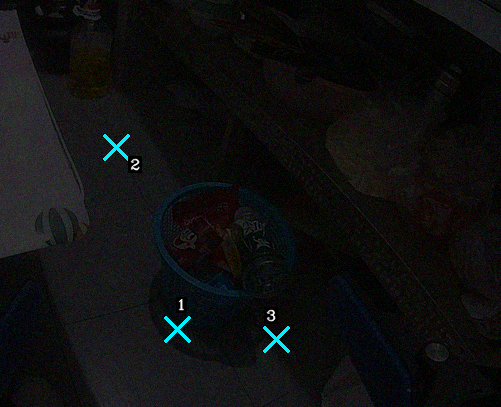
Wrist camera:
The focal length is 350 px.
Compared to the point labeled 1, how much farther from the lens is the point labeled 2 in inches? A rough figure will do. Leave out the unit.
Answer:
13
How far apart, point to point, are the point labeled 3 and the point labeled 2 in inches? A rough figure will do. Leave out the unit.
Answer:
28
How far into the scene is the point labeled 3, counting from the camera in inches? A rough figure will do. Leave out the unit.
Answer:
29
